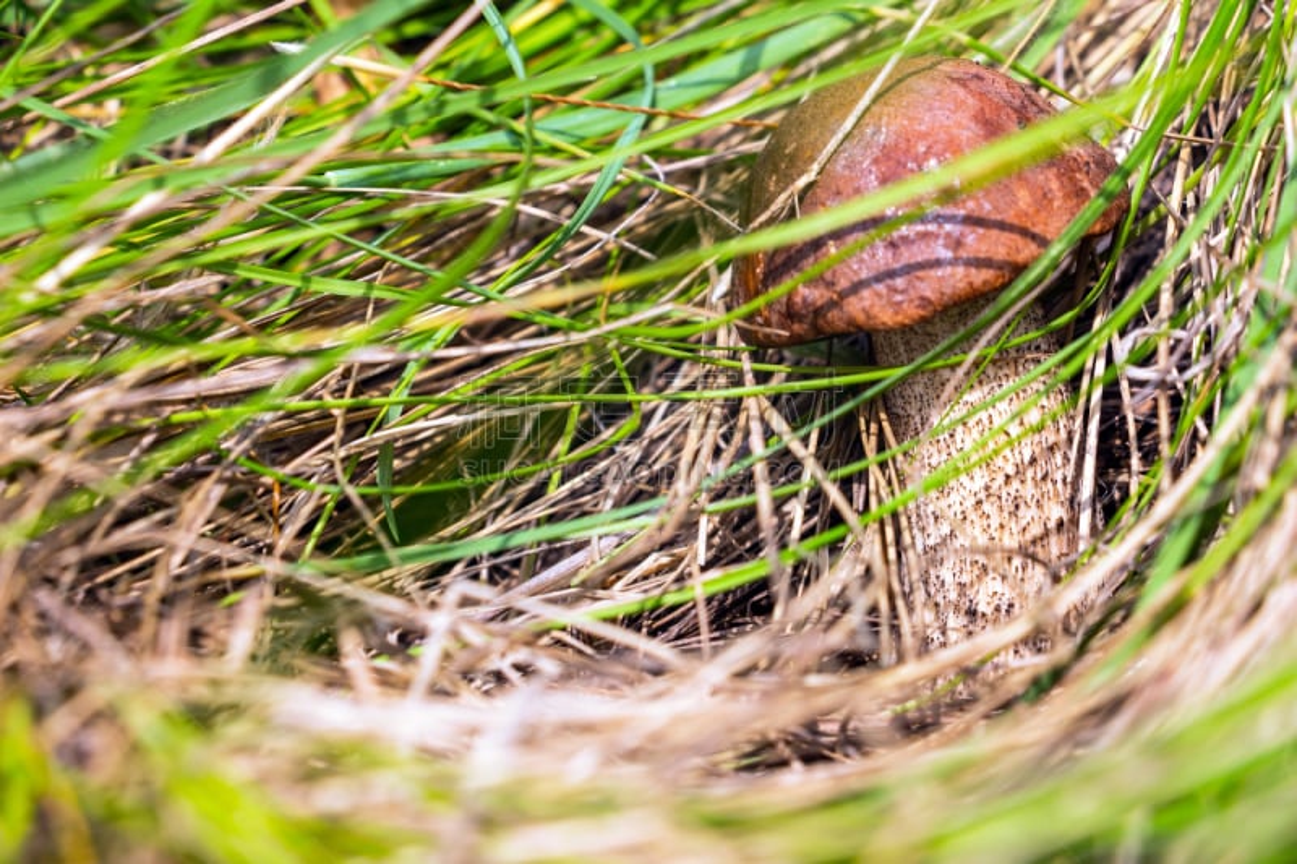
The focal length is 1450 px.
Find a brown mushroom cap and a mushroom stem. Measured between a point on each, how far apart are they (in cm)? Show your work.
Brown mushroom cap: at (929, 242), depth ~ 24.4 cm
Mushroom stem: at (991, 498), depth ~ 27.6 cm
Offset in the image plane ~ 4.8 cm
Depth offset = 27.6 - 24.4 = 3.2 cm
Straight-line distance = sqrt(offset in the image plane**2 + depth offset**2) = sqrt(4.8**2 + 3.2**2) = 5.8 cm
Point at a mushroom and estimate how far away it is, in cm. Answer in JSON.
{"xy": [934, 305], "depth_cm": 24.5}
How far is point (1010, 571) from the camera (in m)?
0.274
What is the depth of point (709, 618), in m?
0.295
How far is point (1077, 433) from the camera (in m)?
0.279
